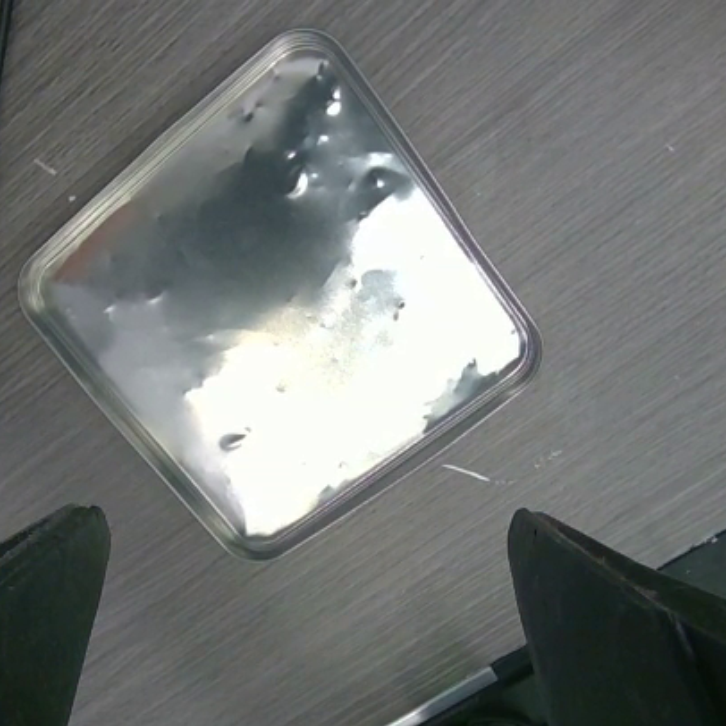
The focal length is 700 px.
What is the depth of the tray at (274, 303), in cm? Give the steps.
Actual size ≈ 19.0 cm
Opposite edges: (154, 144), (407, 469)
Size in pixels = √((407 − 154)² + (469 − 144)²) = 412 px
Distance = focal length × actual size / size in pixels = 700 × 19.0 / 412 = 32.3 cm
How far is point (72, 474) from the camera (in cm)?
35.8
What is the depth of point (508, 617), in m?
0.37
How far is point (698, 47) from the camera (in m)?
0.29
